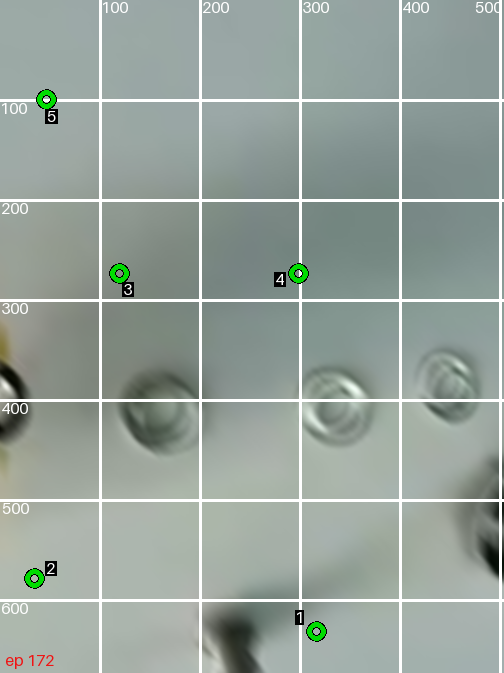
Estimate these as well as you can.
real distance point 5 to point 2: 139 mm.
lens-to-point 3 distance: 141 mm.
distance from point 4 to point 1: 104 mm.
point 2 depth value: 125 mm.
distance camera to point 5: 143 mm.
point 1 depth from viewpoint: 138 mm.
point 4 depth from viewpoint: 150 mm.
